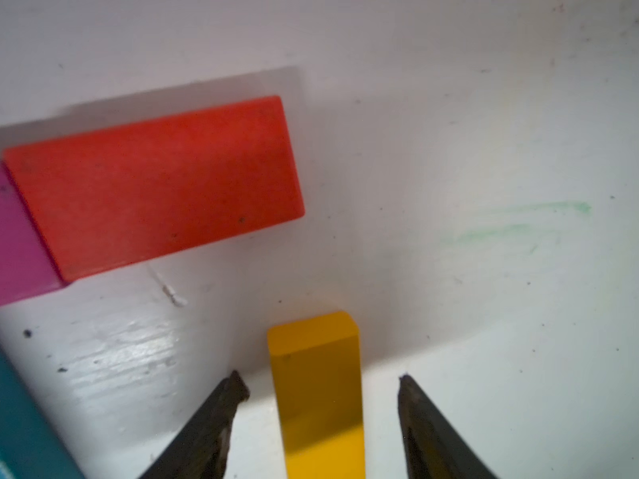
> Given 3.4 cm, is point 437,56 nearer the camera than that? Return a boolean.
False
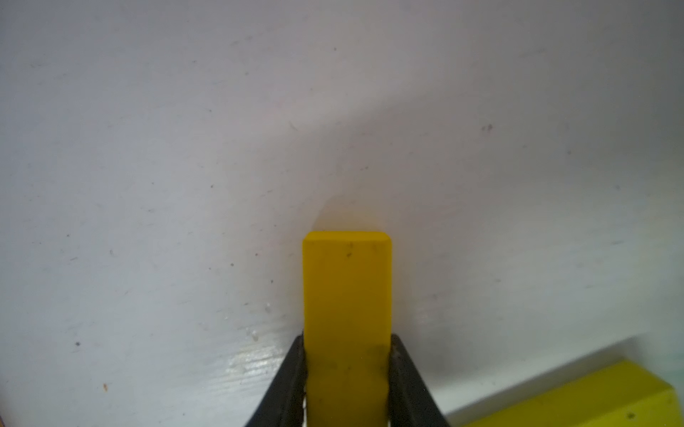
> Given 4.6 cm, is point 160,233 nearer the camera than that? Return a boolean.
False
